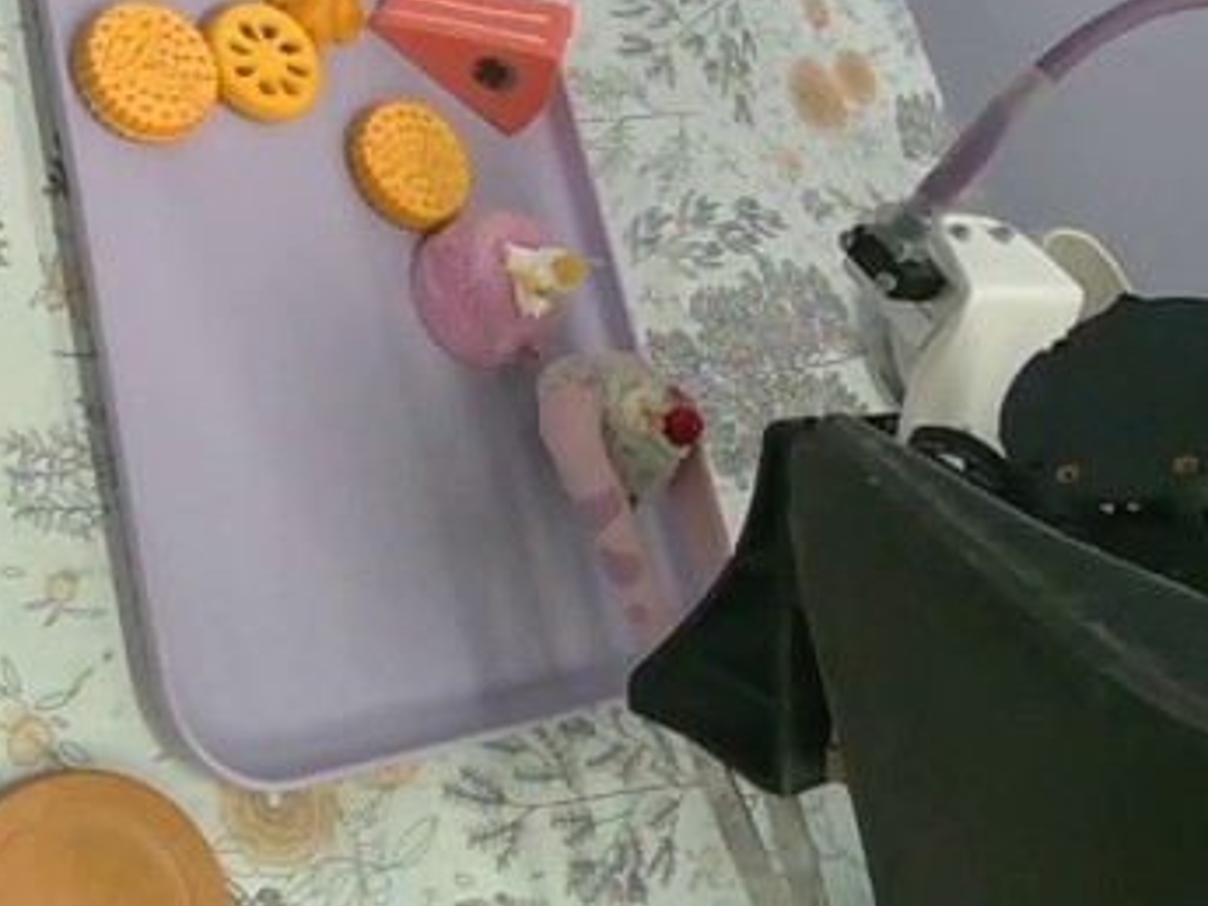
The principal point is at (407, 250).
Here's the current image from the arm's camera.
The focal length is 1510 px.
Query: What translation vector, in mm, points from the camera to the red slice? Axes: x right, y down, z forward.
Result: (25, -77, 557)
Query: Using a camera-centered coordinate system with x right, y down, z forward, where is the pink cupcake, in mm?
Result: (28, 10, 516)
